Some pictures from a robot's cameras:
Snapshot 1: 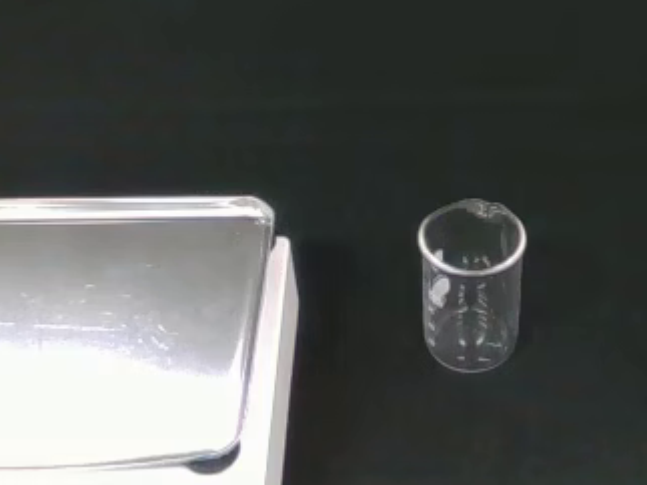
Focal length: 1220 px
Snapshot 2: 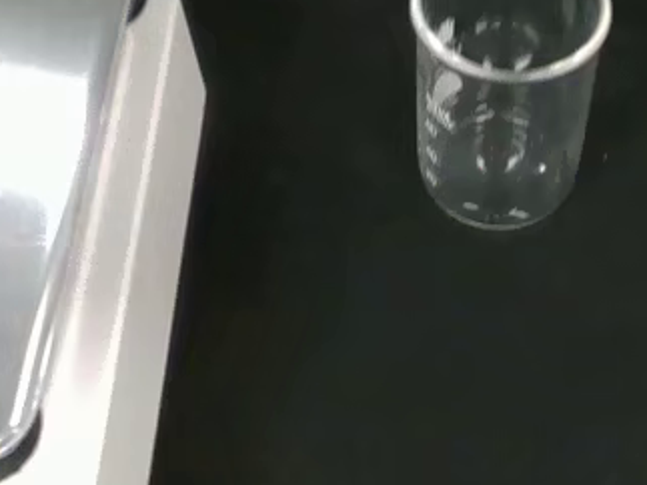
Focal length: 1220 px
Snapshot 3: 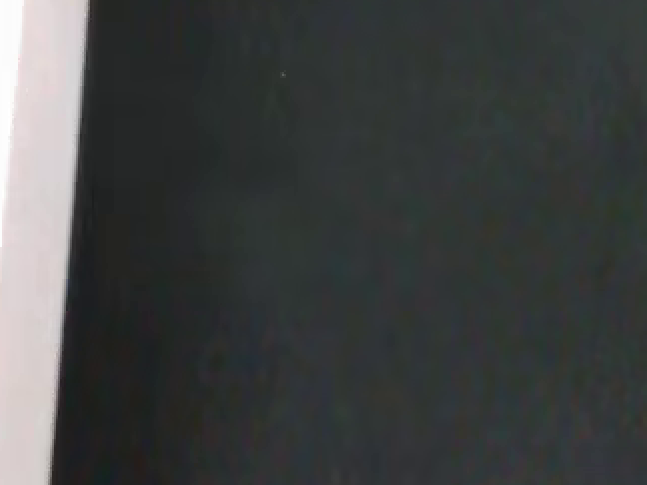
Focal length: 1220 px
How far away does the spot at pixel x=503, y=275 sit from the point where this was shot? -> The camera is 248 mm from the spot at pixel x=503, y=275.
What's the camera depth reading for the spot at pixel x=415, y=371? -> Approximately 243 mm.
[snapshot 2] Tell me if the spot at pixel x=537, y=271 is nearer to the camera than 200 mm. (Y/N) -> N
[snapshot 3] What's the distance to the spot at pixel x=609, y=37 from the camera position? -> Its depth is about 262 mm.
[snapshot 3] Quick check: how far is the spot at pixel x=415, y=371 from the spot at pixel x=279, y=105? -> Around 62 mm, point to point.
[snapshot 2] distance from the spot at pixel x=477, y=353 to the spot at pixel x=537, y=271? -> About 33 mm apart.
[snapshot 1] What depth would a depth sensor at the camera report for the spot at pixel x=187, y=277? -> I'd say 604 mm.
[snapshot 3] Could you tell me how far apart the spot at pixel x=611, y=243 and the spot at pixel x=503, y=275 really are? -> I'd say 24 mm.
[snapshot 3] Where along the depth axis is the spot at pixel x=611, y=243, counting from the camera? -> Depth: 250 mm.
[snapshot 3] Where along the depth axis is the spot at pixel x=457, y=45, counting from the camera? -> Maybe 261 mm.
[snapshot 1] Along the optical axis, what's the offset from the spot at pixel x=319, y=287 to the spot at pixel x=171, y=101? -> 129 mm.
